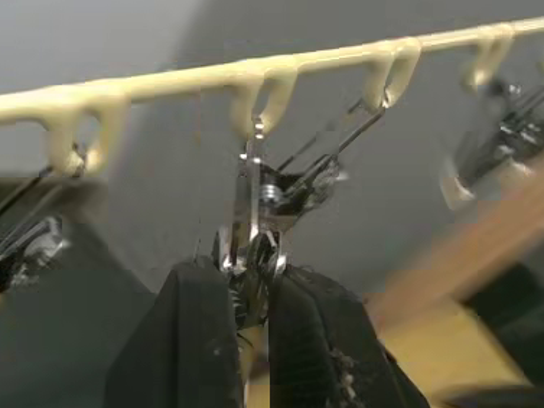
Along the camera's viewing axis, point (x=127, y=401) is 6.4 centimeters out.
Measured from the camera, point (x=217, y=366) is 6.7 centimeters away.
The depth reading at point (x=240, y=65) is 11.2 centimeters.
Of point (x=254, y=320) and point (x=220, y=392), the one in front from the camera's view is point (x=220, y=392).
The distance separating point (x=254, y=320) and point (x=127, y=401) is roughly 4.1 centimeters.
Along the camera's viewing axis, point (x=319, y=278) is 9.3 centimeters out.
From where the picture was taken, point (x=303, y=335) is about 7.8 centimeters away.
